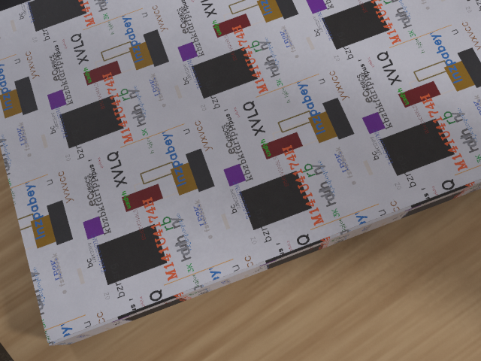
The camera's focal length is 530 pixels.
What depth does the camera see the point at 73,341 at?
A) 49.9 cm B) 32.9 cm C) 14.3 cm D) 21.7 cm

D) 21.7 cm

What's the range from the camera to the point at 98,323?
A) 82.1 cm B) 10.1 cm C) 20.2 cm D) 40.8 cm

C) 20.2 cm

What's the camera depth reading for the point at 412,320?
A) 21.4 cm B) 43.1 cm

A) 21.4 cm

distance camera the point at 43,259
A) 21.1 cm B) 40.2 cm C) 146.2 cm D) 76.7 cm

A) 21.1 cm

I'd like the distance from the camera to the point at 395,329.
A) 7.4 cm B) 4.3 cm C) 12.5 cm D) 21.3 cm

D) 21.3 cm

